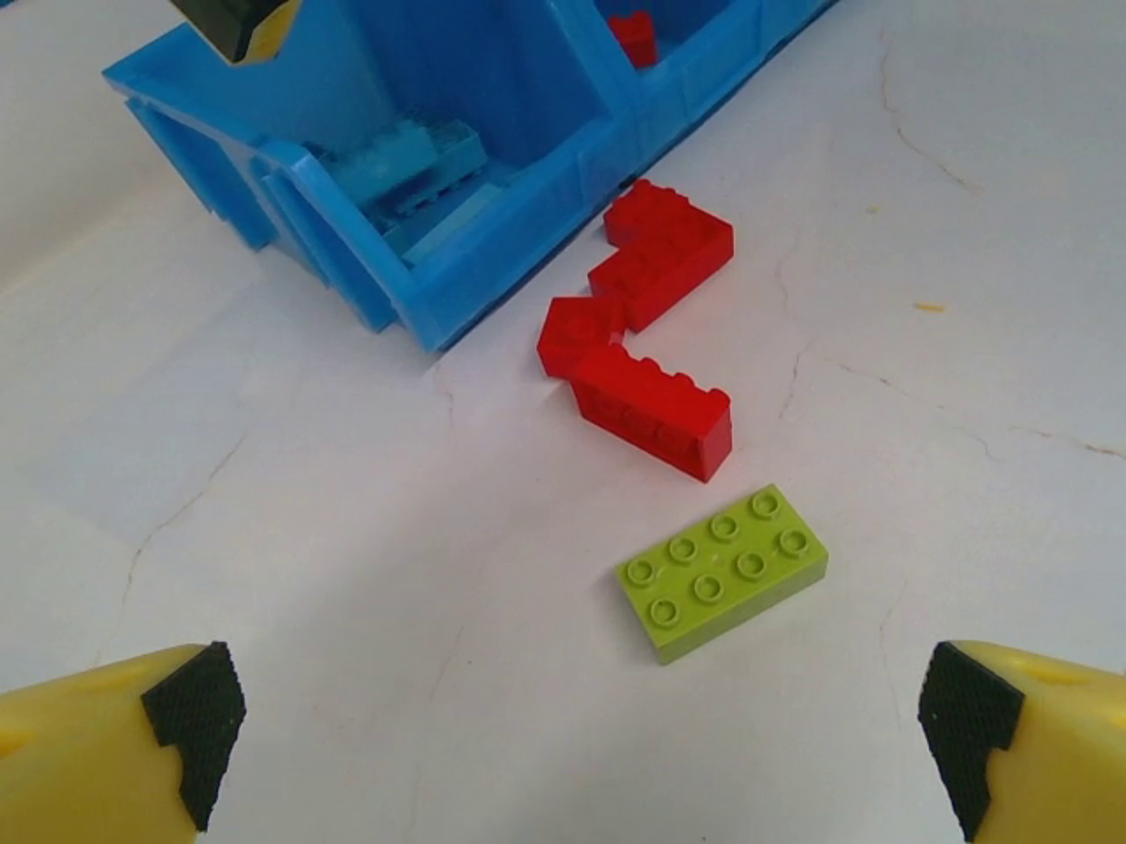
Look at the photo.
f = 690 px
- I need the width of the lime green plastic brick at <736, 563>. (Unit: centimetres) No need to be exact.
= 3
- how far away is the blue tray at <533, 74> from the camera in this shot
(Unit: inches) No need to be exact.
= 14
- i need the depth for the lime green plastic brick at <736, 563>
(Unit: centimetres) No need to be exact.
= 23
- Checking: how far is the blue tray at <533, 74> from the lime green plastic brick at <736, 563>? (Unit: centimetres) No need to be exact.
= 26
